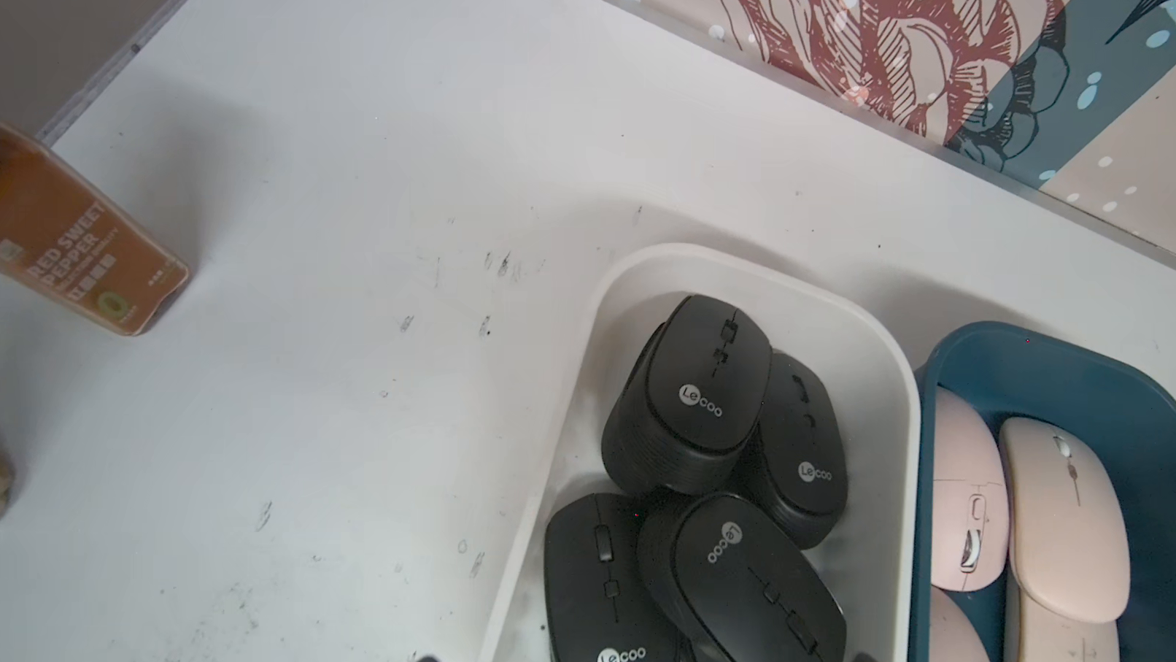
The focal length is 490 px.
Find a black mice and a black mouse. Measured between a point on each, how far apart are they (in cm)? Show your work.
Black mice: pixel (680, 422), depth ≈ 20.7 cm
Black mouse: pixel (612, 636), depth ≈ 21.0 cm
Gap across the image ≈ 9.0 cm
Depth gap = 21.0 - 20.7 = 0.3 cm
Total distance = sqrt(gap across the image^2 + depth gap^2) = sqrt(9.0^2 + 0.3^2) = 9.0 cm
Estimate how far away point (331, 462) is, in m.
0.240
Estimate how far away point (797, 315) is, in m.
0.252
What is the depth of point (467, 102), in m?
0.314
